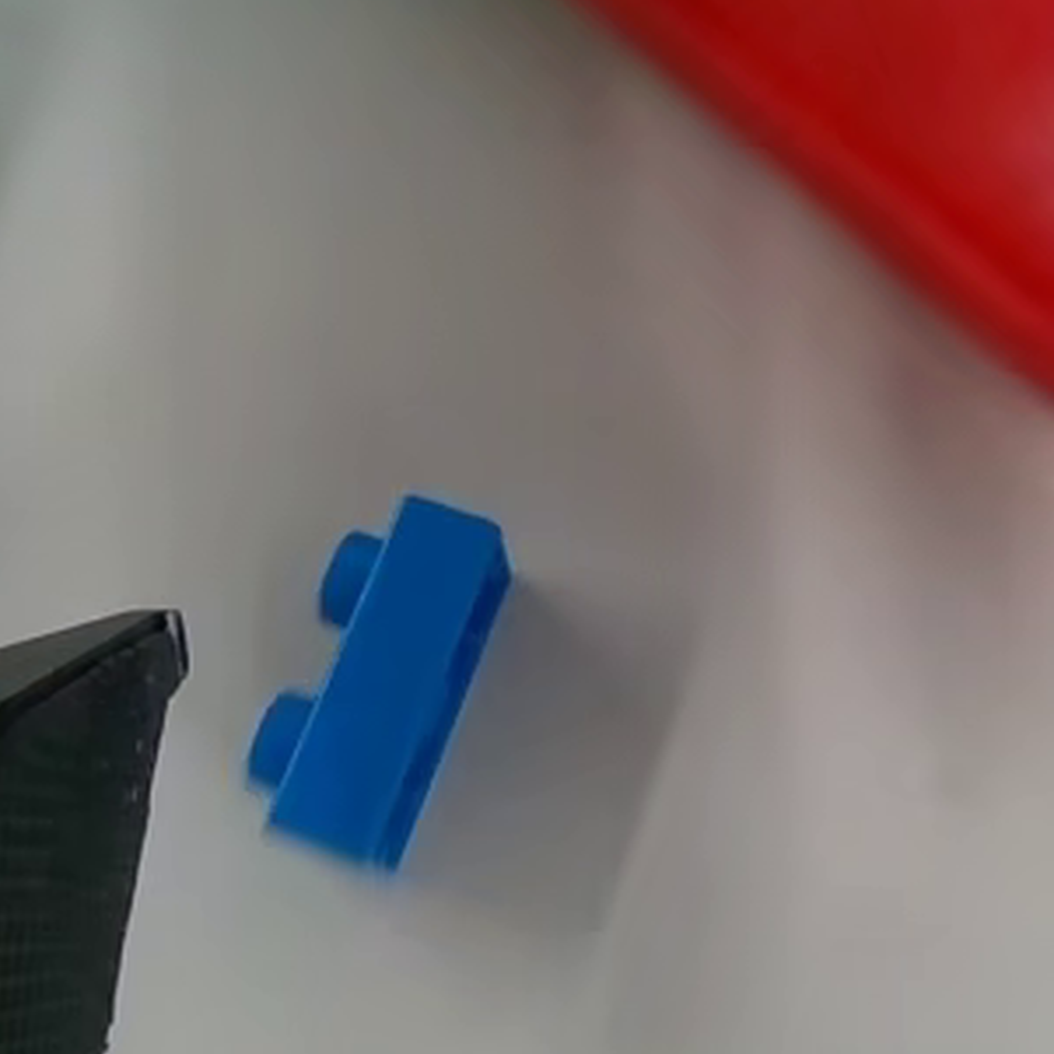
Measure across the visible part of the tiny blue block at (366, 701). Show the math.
True size ≈ 3.3 cm
Edge pixels: (309, 846), (444, 504)
Size in pixels = sqrt((444 - 309)^2 + (846 - 504)^2) = 368 px
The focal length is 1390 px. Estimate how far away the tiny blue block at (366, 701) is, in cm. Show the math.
Depth = focal length * true size / size in pixels = 1390 * 3.3 / 368 = 12.5 cm
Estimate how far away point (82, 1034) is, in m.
0.083
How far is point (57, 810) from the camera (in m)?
0.079
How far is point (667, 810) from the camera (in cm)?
13.1
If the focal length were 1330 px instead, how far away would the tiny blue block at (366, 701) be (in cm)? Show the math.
Depth = focal length * true size / size in pixels = 1330 * 3.3 / 368 = 11.9 cm
